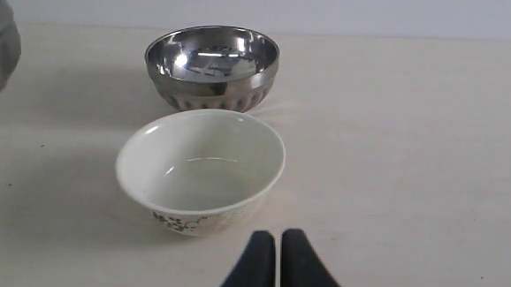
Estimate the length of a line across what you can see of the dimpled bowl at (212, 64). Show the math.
Physical size ≈ 12.9 cm
Edge pixels: (146, 66), (277, 70)
Size in pixels = √((277 − 146)² + (70 − 66)²) = 131 px
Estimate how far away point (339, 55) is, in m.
0.611
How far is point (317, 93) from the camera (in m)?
0.526
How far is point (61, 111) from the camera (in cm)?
47.7
